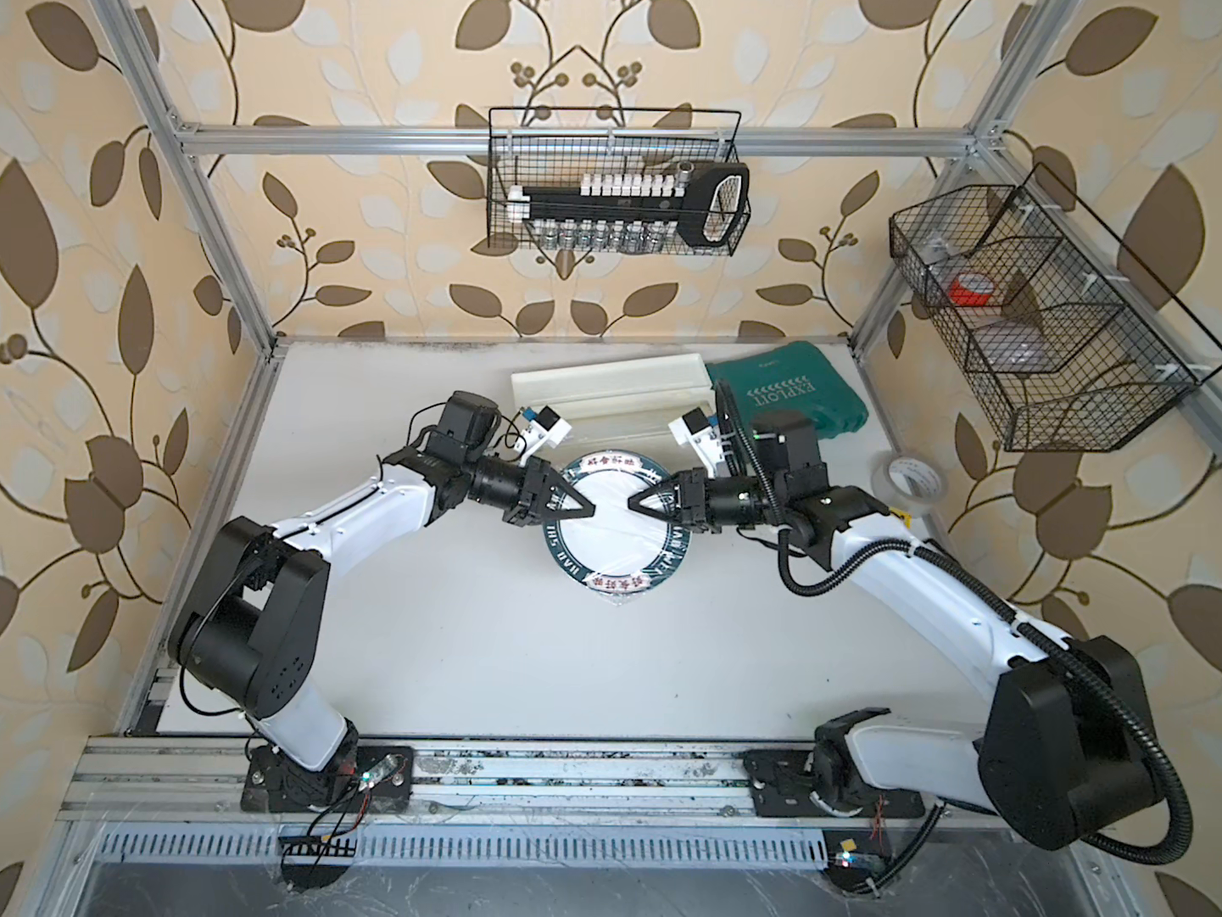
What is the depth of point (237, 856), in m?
0.716
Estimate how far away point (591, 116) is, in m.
0.924
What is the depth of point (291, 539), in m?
0.495
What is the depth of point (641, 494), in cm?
76.3
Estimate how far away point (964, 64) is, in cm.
86.2
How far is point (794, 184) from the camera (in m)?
0.995
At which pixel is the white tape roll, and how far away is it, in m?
(904, 480), 1.024 m
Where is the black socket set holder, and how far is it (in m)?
(706, 204), 0.856 m
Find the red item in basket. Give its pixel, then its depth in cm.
(974, 289), 82.4 cm
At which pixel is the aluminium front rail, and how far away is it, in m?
(103, 783), 0.767 m
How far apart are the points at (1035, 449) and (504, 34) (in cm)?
92.8
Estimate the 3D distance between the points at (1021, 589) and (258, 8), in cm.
130.0
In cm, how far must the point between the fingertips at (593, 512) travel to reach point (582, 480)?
4.2
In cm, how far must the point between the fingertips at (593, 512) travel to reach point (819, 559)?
26.3
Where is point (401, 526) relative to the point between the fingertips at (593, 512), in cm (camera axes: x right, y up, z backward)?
-20.6, 1.5, 16.3
